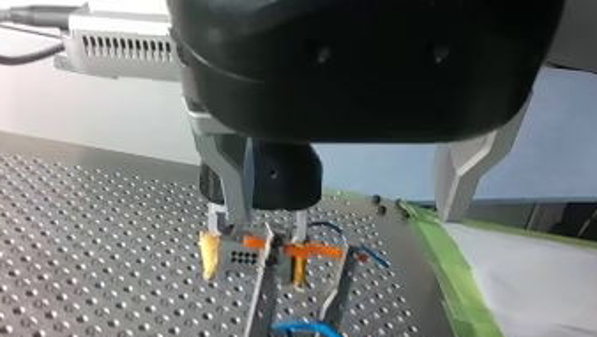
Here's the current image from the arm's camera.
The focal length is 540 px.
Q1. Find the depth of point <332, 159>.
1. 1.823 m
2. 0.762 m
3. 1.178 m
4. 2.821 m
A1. 2

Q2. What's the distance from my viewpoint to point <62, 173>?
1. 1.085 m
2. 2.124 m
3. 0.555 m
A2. 3

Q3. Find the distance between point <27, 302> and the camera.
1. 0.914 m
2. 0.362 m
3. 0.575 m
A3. 2

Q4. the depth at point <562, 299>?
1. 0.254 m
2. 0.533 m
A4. 2

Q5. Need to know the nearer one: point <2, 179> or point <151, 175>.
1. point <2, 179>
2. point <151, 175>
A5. 1

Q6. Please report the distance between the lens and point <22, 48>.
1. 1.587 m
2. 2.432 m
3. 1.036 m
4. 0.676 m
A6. 3

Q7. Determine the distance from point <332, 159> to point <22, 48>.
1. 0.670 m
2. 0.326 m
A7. 1

